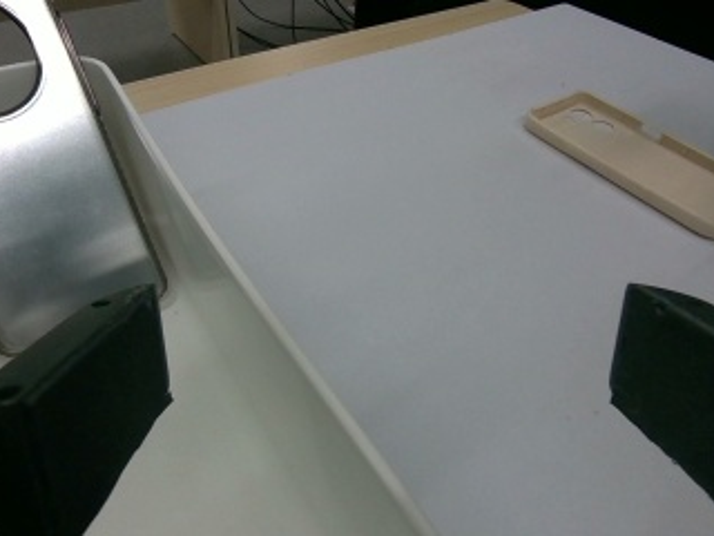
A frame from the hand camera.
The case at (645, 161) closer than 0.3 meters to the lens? no
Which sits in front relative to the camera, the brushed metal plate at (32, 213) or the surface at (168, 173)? The surface at (168, 173), it seems.
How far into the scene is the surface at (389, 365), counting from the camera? It's about 23 centimeters away.
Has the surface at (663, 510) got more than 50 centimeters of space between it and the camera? no
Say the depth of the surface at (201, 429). Somewhere near 20 centimeters.
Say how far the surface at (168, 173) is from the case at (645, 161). My estimate is 35 centimeters.
